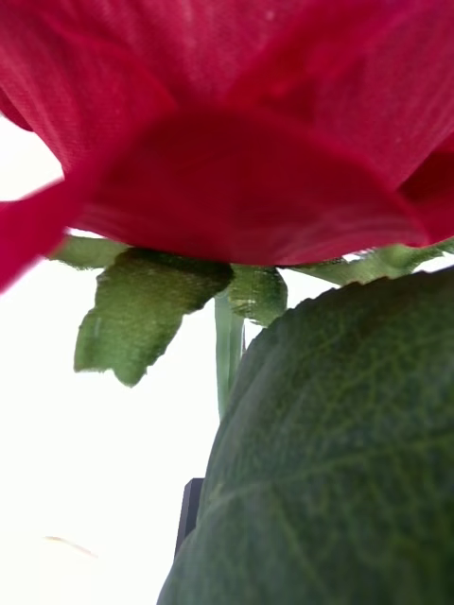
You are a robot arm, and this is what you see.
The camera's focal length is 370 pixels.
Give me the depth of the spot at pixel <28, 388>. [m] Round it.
Around 0.30 m.
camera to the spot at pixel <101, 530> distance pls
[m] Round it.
Around 0.31 m.
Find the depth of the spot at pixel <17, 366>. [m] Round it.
Around 0.30 m.
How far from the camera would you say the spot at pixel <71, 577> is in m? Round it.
Around 0.32 m.
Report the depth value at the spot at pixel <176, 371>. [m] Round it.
Around 0.30 m.
